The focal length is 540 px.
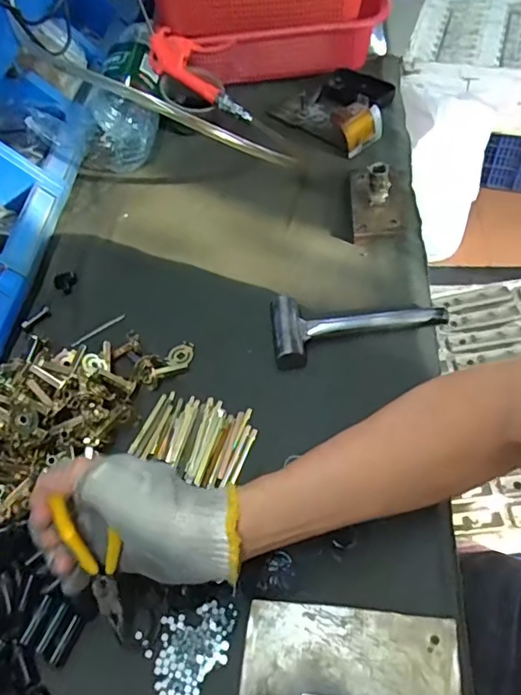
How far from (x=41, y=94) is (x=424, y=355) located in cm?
62.3

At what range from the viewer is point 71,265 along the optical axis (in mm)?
673

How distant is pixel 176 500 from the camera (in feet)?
1.145

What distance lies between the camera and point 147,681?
40.4 centimetres

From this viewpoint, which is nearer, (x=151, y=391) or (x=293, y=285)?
(x=151, y=391)

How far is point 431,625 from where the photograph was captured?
38.4 centimetres

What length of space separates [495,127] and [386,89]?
0.932 metres

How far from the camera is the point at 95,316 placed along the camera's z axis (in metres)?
0.630

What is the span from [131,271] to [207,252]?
0.095 m

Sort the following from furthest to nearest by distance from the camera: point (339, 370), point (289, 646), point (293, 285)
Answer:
point (293, 285) > point (339, 370) > point (289, 646)

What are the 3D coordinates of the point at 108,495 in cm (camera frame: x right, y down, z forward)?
(-9.5, 9.2, 33.6)

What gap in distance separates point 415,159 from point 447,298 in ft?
1.712

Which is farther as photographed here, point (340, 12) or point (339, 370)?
point (340, 12)

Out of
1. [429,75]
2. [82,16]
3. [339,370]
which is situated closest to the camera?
[339,370]

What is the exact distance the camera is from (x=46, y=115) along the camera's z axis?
736mm

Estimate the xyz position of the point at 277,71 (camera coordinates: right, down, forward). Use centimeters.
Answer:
(2.7, -43.0, 84.0)

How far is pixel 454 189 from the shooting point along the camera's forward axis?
151.3 centimetres

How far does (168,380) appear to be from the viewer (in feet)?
1.838

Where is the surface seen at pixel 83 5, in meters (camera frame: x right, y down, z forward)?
(-0.301, -0.582, 0.918)

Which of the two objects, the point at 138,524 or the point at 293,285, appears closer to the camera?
the point at 138,524

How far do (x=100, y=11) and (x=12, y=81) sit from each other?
31.2cm

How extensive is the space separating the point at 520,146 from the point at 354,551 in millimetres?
1593

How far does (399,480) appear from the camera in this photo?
1.286 feet
